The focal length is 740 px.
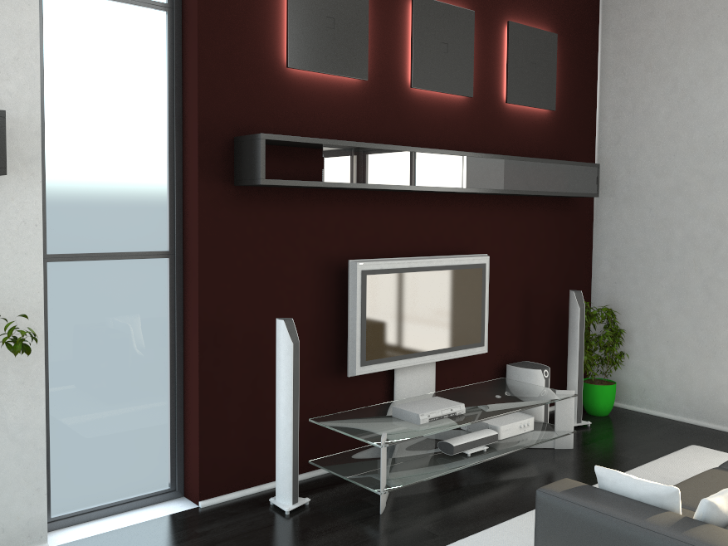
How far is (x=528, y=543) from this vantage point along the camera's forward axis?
4.09 m

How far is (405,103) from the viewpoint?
5452 mm

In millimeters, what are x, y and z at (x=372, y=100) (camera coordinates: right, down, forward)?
(59, -1233, 5244)

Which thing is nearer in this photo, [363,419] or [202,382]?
[202,382]

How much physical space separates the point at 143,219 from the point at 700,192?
468 centimetres

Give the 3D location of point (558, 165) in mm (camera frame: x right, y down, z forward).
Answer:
(1645, -911, 6230)

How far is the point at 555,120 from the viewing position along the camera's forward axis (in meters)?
6.67

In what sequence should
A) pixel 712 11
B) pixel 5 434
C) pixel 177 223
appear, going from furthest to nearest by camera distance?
pixel 712 11, pixel 177 223, pixel 5 434

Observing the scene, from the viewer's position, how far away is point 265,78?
4.65 metres

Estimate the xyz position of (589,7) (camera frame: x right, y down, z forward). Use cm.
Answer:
(213, -251, 690)

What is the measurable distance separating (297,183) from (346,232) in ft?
2.54

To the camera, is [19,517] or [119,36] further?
[119,36]

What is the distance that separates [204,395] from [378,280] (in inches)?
55.8

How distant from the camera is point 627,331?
6.96 m

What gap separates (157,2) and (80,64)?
63 cm

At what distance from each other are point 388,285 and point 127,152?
1.97 meters

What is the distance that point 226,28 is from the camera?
4.45m

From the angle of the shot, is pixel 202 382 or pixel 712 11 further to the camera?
pixel 712 11

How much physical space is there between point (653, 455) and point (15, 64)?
5.05 meters

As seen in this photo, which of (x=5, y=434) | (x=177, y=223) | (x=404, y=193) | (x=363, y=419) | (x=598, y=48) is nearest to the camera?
(x=5, y=434)

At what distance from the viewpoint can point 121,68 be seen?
14.0ft

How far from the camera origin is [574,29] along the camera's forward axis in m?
6.77

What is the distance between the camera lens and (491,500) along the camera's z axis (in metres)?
4.72
